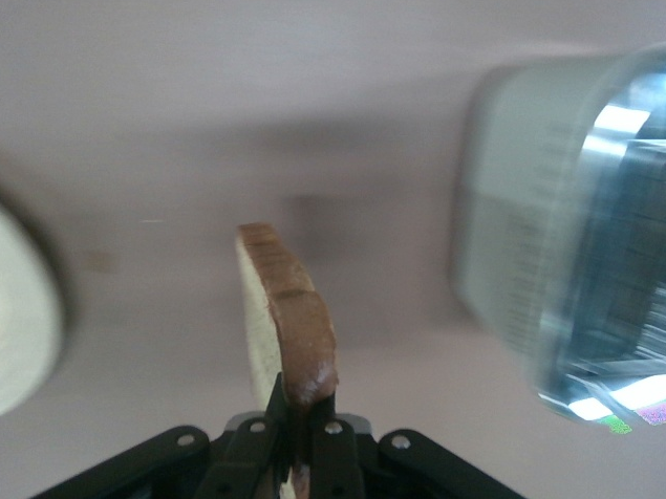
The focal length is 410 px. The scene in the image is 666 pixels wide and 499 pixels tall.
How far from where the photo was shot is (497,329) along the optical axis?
13.59 inches

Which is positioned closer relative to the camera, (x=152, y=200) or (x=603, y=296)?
(x=603, y=296)

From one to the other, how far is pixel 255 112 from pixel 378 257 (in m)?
0.188

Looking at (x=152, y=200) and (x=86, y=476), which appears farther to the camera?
(x=152, y=200)

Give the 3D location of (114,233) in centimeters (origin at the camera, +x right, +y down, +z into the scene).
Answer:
(-21.5, -1.6, 39.9)

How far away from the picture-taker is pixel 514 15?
35.2cm

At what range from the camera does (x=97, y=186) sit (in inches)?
14.97

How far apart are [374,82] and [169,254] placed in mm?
260

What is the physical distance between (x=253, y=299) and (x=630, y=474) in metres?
0.705

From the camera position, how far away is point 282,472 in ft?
0.415

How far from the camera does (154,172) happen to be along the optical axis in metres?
0.380

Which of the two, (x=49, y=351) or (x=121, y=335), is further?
(x=121, y=335)

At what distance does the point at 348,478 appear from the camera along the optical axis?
90mm

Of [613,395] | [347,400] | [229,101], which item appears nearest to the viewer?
[613,395]

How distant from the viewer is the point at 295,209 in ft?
1.323

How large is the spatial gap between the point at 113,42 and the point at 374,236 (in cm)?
29.0

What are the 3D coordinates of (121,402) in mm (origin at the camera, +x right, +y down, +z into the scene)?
(-249, 179, 473)

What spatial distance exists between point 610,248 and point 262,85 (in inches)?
11.65

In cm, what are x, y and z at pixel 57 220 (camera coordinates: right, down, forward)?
(-26.6, -2.8, 38.9)

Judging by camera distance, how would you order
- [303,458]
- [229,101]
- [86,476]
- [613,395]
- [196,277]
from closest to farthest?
[86,476]
[303,458]
[613,395]
[229,101]
[196,277]

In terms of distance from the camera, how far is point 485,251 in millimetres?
368

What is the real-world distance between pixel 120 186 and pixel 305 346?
0.333 m

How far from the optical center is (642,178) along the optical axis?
0.741 feet
